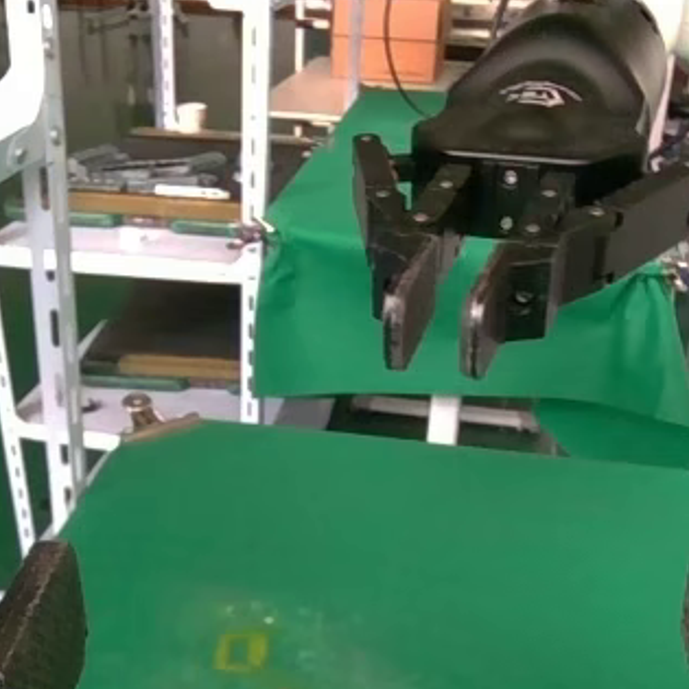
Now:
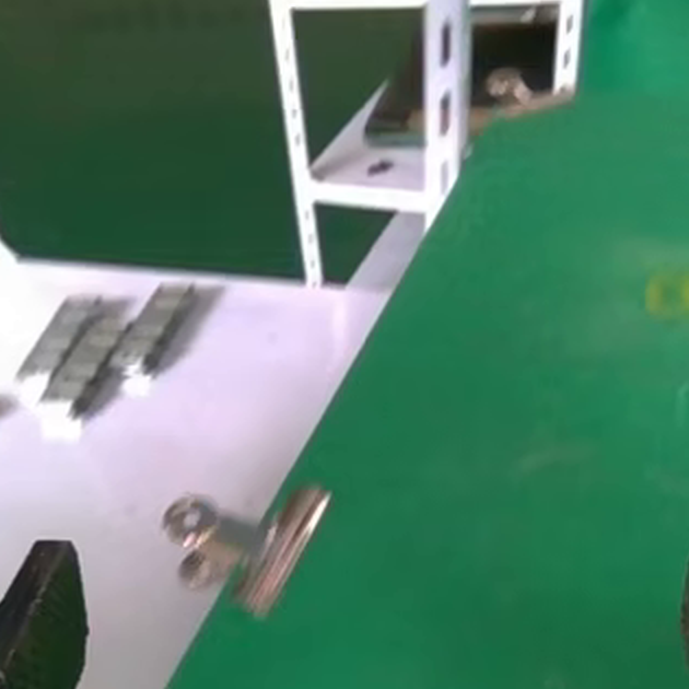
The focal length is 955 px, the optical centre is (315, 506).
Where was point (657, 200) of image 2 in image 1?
[248, 542]
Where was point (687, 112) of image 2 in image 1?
[293, 447]
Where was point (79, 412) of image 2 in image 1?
out of view
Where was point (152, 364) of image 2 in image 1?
out of view
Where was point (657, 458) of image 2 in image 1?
out of view
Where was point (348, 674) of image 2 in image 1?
out of view
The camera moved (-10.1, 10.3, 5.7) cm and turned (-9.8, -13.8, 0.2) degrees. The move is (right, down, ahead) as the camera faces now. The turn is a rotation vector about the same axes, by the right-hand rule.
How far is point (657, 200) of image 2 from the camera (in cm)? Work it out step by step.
Match in image 1: (248, 542)
Lens distortion: small
Corrected for the turn = (248, 542) rotated by (9.8, 13.8, -0.2) degrees = (481, 376)
Disparity in x = 481 − 657 = -176 px
Pixels from centre = 481 − 315 = 166 px
Depth = (focal length × move right − pixels from centre × move ahead) / disparity = (955 × (-10.1) − 166 × 5.7) / (-176) = (-9645.5 − 946.2) / (-176) = -10591.7 / (-176) = 60.2 cm
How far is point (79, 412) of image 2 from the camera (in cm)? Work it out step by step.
Match in image 1: out of view, so can't triangulate
Depth ≈ 64.1 cm
